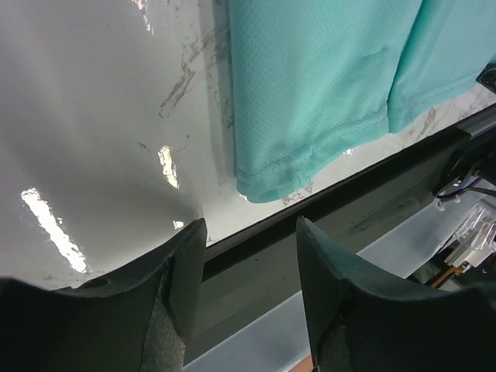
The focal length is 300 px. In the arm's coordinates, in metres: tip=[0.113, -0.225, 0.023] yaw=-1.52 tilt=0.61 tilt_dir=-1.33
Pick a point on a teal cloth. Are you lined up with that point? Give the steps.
Teal cloth: pixel (318, 63)
Where the gripper would land if lowered straight down: (231, 204)
Error right in the picture ≈ 0.041 m
Error up in the picture ≈ 0.067 m
Picture right, in the arm's axes = (cos(yaw), sin(yaw)) = (cos(-1.52), sin(-1.52)) = (0.051, -0.999)
Picture up, in the arm's axes = (-sin(yaw), cos(yaw)) = (0.999, 0.051)
Move = error right × picture right + error up × picture up = 0.041 × (0.051, -0.999) + 0.067 × (0.999, 0.051) = (0.069, -0.038) m
Target = tip + move = (0.113, -0.225) + (0.069, -0.038) = (0.182, -0.263) m
Distance to move = √(0.069² + (-0.038)²) = 0.079 m
Lined up (within 0.02 m)? 0.079 ≥ 0.02, so no
